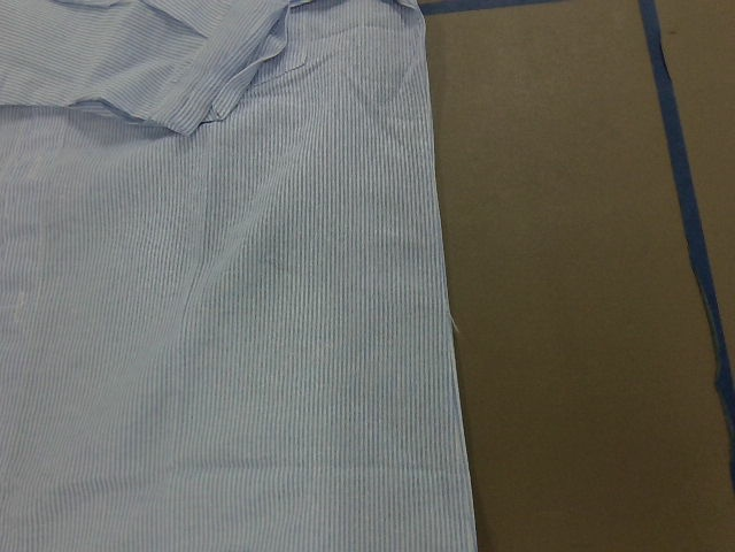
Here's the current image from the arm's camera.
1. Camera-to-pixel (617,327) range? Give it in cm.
28.8 centimeters.
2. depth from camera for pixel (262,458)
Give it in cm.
28.6 centimeters.
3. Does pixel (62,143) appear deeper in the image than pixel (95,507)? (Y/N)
Y.
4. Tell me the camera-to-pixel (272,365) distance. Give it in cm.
30.1 centimeters.
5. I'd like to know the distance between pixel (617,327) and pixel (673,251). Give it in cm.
5.5 centimeters.
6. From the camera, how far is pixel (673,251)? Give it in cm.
29.6 centimeters.
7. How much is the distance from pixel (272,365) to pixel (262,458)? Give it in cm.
5.0 centimeters.
